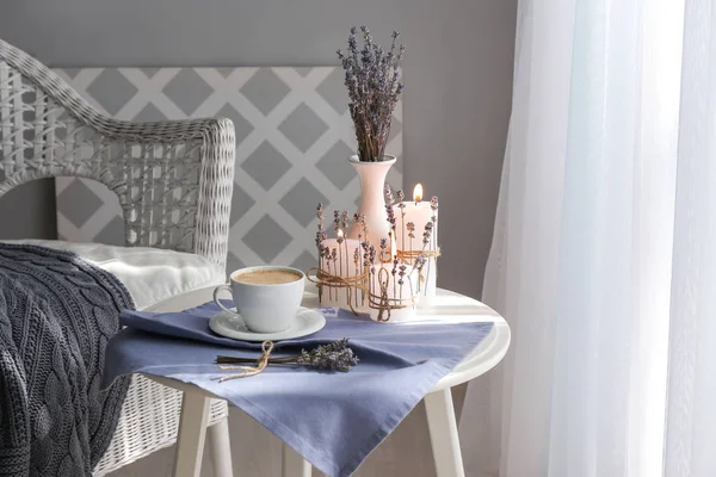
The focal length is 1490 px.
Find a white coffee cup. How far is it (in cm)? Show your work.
Pixel: (264, 298)
Edge pixels: (214, 292), (300, 301)
Apparent size = √((300 − 214)² + (301 − 292)²) = 86 px
Real size ≈ 11.0 cm
Distance from the camera = focal length × real size ÷ apparent size = 1490 × 11.0 ÷ 86 = 190.6 cm
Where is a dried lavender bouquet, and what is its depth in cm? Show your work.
Pixel: (371, 91)
Edge pixels: (364, 26), (372, 161)
Apparent size = √((372 − 364)² + (161 − 26)²) = 135 px
Real size ≈ 18.5 cm
Distance from the camera = focal length × real size ÷ apparent size = 1490 × 18.5 ÷ 135 = 204.2 cm
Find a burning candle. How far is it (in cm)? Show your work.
Pixel: (419, 235)
Edge pixels: (415, 185), (429, 296)
Apparent size = √((429 − 415)² + (296 − 185)²) = 112 px
Real size ≈ 15.7 cm
Distance from the camera = focal length × real size ÷ apparent size = 1490 × 15.7 ÷ 112 = 208.9 cm
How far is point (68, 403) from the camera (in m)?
2.192
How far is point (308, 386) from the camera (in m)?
1.759
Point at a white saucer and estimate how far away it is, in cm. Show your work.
Pixel: (245, 334)
Edge pixels: (209, 327), (325, 324)
Apparent size = √((325 − 209)² + (327 − 324)²) = 116 px
Real size ≈ 15.1 cm
Distance from the camera = focal length × real size ÷ apparent size = 1490 × 15.1 ÷ 116 = 194.0 cm
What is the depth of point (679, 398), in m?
1.769
